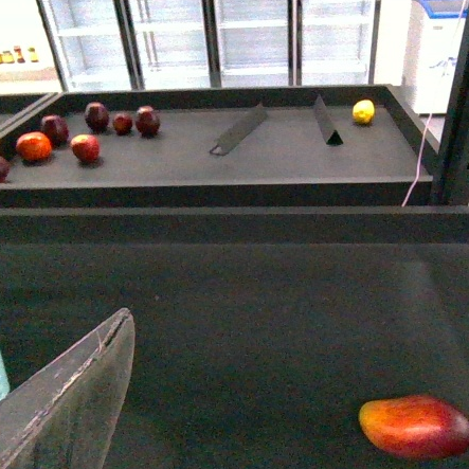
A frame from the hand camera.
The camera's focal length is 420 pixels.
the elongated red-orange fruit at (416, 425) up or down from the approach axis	down
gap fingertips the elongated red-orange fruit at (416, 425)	17.0 in
